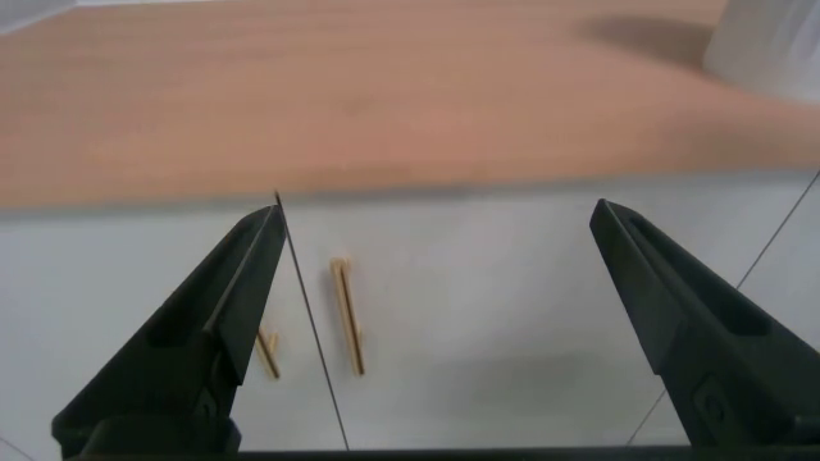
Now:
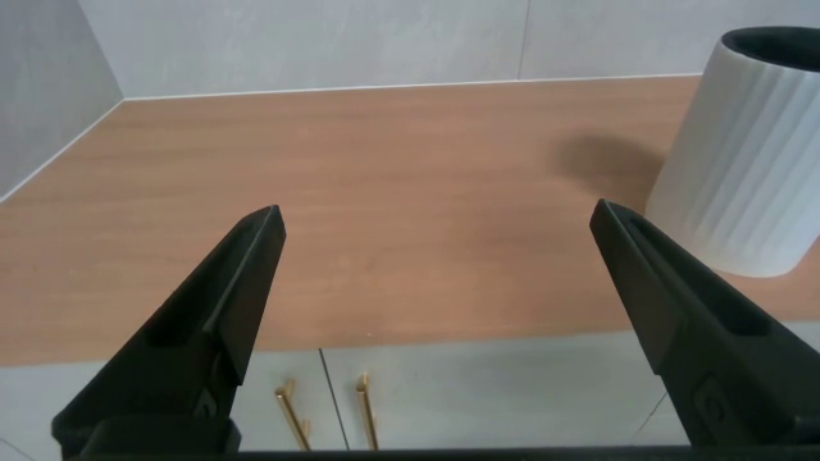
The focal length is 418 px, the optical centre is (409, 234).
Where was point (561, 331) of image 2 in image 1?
[618, 151]
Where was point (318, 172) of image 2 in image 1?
[299, 41]
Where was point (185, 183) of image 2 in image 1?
[136, 50]
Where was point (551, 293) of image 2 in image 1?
[598, 120]
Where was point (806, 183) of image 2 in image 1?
out of view
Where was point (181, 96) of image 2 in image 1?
[150, 0]
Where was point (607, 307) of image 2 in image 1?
[677, 131]
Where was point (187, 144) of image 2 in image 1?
[148, 26]
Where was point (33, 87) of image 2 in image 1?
out of view
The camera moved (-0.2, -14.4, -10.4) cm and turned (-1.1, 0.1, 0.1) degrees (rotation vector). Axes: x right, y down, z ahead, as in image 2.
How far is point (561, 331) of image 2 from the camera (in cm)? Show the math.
In image 1: (618, 151)
Lens distortion: small
With the camera's turn undone = (618, 151) rotated by (1.1, -0.1, -0.1) degrees = (618, 142)
Shift in y = 142 − 331 = -189 px
Pixels from centre = 142 − 234 = -92 px
Depth = (focal length × move down − pixels from centre × move ahead) ÷ shift = (418 × (-14.4) − (-92) × (-10.4)) ÷ (-189) = (-6019.2 − 956.8) ÷ (-189) = -6976 ÷ (-189) = 36.9 cm
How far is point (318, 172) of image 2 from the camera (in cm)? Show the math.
In image 1: (299, 41)
Lens distortion: small
With the camera's turn undone = (299, 41) rotated by (1.1, -0.1, -0.1) degrees = (297, 31)
Shift in y = 31 − 172 = -141 px
Pixels from centre = 31 − 234 = -203 px
Depth = (focal length × move down − pixels from centre × move ahead) ÷ shift = (418 × (-14.4) − (-203) × (-10.4)) ÷ (-141) = (-6019.2 − 2111.2) ÷ (-141) = -8130.4 ÷ (-141) = 57.7 cm
